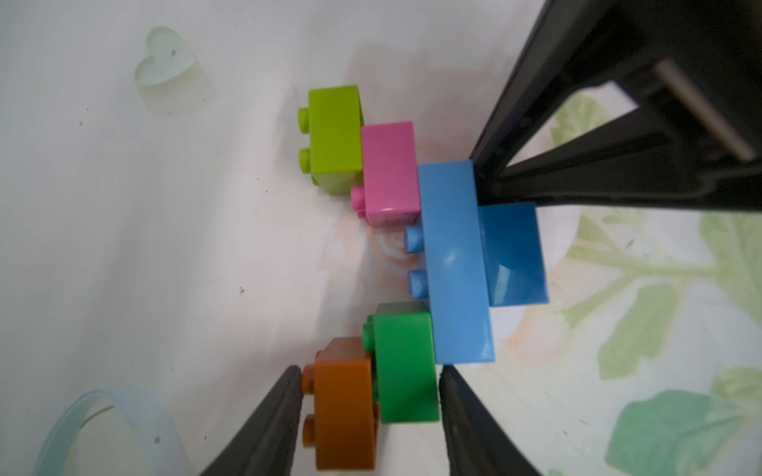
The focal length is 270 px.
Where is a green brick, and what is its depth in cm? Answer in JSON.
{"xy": [398, 329], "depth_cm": 9.4}
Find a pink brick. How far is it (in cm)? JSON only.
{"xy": [385, 200], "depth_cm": 10.2}
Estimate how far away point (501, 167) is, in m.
0.102
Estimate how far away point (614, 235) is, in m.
0.122
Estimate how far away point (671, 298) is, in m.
0.117
